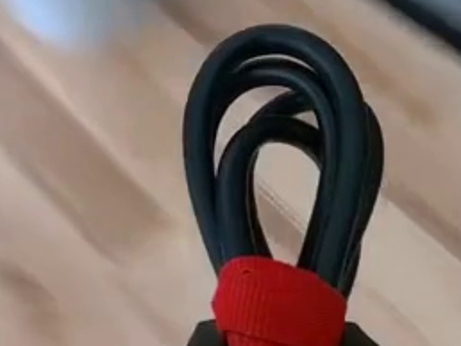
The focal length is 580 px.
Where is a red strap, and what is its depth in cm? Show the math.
Pixel: (277, 307)
Edge pixels: (215, 313), (345, 313)
Apparent size = 345 − 215 = 130 px
Real size ≈ 2.1 cm
Distance from the camera = focal length × real size / apparent size = 580 × 2.1 / 130 = 9.4 cm
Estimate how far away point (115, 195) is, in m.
0.294
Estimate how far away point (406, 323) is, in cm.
25.2
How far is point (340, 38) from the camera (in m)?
0.316
